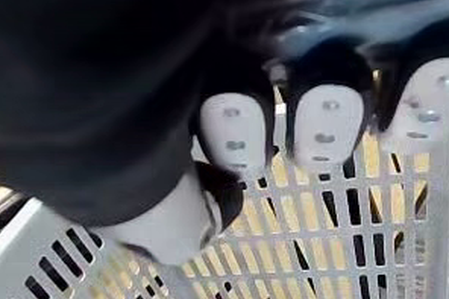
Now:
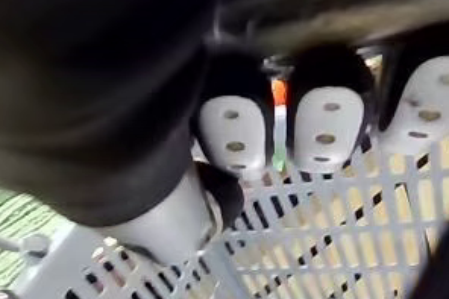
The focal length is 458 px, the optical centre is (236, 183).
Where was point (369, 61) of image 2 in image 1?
moved
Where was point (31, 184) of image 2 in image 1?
on the gripper
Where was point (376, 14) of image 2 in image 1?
moved
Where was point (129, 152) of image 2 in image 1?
on the gripper
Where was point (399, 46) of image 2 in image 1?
on the gripper
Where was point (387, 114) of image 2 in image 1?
on the gripper
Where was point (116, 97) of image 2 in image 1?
on the gripper
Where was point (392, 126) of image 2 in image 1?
on the gripper
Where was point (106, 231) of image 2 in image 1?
on the gripper
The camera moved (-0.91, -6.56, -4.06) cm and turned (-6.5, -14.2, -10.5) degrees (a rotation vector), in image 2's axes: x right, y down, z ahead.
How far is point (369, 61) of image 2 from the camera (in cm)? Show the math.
Match in image 1: it moved, so can't triangulate
Estimated depth ≈ 8.9 cm
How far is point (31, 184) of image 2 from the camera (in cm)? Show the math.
Match in image 1: it moves with the camera, so can't triangulate
Estimated depth ≈ 7.8 cm
